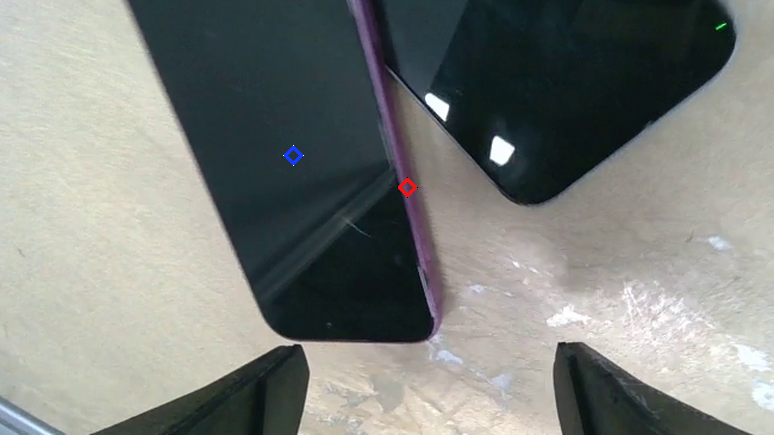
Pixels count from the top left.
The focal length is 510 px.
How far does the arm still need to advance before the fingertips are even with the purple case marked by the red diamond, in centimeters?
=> 4.1 cm ahead.
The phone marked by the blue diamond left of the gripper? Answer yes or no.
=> yes
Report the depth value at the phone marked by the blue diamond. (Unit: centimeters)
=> 15.4 cm, roughly.
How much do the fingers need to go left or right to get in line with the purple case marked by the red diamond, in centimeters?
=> 0.8 cm to the left, more or less.
